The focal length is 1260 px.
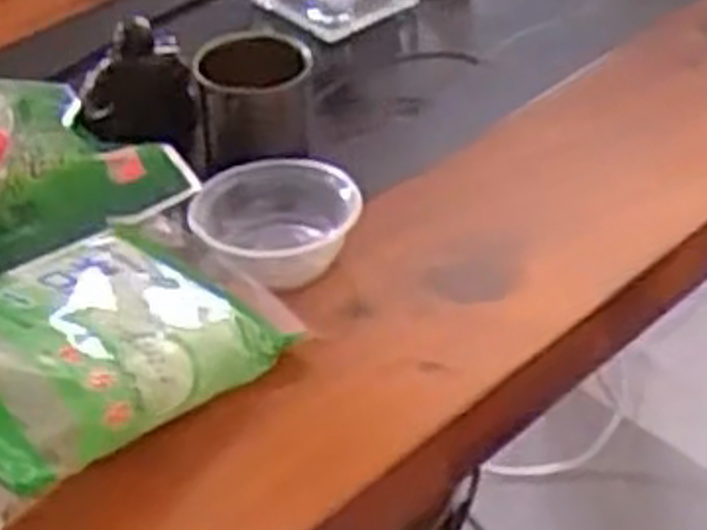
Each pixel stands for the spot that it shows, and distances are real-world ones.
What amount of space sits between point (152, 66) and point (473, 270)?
0.325 m

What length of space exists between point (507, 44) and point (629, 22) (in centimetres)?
13.6

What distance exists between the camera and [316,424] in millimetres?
735

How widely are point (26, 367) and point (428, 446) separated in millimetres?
240

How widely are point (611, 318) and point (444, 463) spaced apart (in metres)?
0.174

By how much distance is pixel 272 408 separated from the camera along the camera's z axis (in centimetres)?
77.0

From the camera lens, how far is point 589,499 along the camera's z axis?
1629mm

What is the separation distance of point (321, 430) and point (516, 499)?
930mm

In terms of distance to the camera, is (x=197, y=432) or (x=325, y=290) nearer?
(x=197, y=432)

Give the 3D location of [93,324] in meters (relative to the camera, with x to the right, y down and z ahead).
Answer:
(-0.152, 0.035, 0.727)

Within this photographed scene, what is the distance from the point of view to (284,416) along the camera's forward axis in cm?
74.7

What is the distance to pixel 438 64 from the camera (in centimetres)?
112.8

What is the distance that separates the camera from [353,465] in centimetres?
71.6

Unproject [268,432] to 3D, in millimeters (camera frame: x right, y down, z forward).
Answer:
(-51, 100, 751)

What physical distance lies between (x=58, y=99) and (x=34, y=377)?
42.2 centimetres

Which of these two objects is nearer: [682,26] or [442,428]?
[442,428]

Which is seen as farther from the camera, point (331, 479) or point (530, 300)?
point (530, 300)

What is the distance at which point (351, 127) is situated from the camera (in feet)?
3.263

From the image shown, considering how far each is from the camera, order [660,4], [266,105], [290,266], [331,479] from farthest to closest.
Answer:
1. [660,4]
2. [266,105]
3. [290,266]
4. [331,479]

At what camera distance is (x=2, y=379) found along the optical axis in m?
0.666

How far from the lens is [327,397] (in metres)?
0.758

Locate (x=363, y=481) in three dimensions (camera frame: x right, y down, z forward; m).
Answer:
(0.005, 0.122, 0.715)

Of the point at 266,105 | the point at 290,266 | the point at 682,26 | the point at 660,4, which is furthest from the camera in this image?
the point at 660,4
